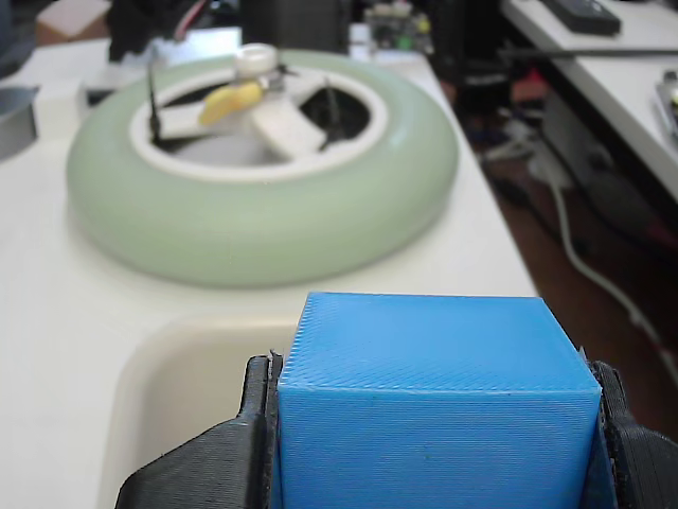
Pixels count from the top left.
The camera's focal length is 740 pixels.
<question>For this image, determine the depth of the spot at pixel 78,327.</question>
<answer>It's roughly 0.42 m from the lens.</answer>
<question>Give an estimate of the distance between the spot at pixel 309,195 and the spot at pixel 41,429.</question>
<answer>Roughly 0.21 m in a straight line.</answer>
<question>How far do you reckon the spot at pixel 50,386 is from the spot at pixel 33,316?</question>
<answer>~0.07 m</answer>
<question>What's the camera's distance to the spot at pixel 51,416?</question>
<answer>Roughly 0.36 m.</answer>
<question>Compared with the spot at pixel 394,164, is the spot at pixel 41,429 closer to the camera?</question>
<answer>Yes.</answer>
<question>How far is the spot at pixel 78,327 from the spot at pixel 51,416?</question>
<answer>Estimated: 0.08 m.</answer>
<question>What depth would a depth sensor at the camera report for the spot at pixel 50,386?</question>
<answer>I'd estimate 0.38 m.</answer>
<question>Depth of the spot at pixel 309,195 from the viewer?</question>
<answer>Its depth is about 0.44 m.</answer>
